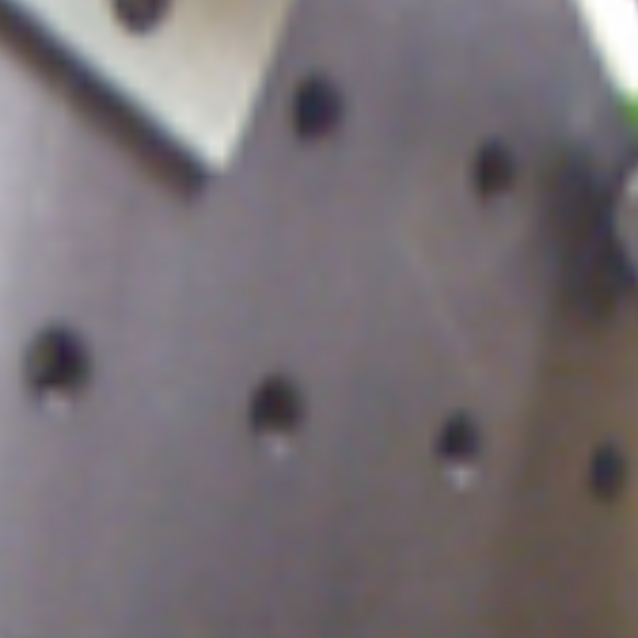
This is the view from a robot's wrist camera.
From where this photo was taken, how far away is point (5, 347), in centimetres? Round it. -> 11
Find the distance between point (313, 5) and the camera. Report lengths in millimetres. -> 126
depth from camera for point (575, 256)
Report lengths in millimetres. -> 147
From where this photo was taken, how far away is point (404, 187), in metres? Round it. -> 0.13
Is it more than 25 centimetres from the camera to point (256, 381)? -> No
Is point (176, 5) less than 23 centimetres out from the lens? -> Yes
